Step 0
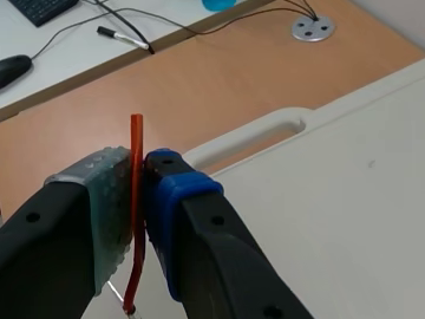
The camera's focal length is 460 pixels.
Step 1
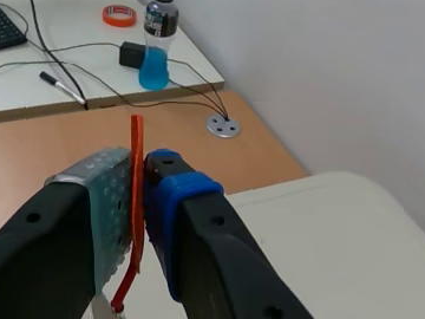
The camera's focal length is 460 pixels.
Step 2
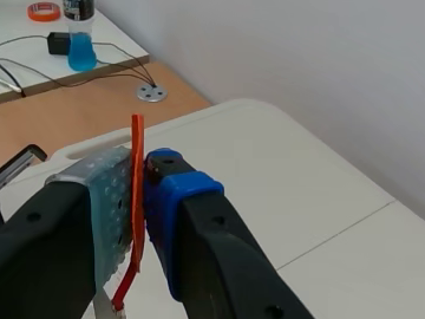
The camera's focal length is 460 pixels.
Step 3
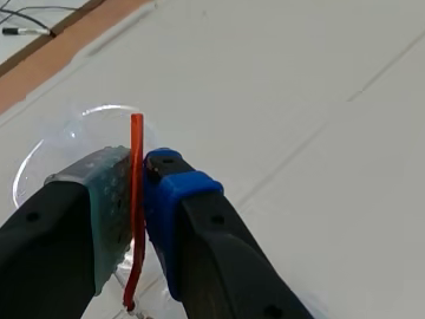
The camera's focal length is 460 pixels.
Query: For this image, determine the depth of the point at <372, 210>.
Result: 30cm
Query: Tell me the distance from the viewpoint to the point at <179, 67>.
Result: 44cm
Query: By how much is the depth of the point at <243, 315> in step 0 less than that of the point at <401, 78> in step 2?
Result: 61cm
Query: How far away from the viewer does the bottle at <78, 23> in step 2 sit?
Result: 105cm
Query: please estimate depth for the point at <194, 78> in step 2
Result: 111cm
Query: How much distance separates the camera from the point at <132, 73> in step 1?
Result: 107cm
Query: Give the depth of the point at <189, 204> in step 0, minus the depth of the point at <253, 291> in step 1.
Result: 3cm
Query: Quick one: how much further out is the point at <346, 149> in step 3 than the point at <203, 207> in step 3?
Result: 24cm
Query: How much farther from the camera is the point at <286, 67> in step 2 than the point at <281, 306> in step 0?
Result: 79cm
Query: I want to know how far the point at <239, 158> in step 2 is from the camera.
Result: 62cm
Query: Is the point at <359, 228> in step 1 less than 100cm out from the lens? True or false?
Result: true
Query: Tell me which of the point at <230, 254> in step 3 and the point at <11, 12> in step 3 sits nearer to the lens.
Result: the point at <230, 254> in step 3
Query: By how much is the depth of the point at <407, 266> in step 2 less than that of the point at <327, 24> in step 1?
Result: 30cm
